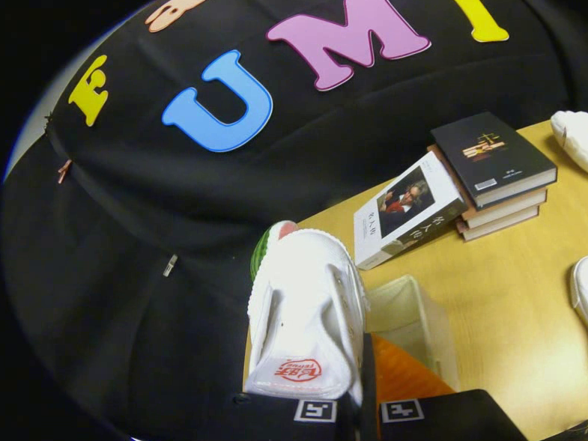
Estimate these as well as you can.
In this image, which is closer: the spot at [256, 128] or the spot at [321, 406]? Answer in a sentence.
From the camera's viewpoint, the closer of the spot at [256, 128] and the spot at [321, 406] is the spot at [321, 406].

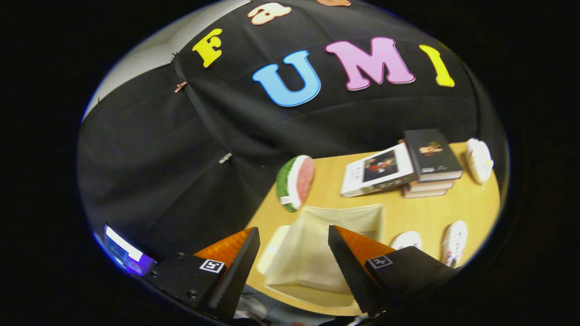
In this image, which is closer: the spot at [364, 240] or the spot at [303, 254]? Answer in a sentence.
From the camera's viewpoint, the closer of the spot at [364, 240] and the spot at [303, 254] is the spot at [364, 240].

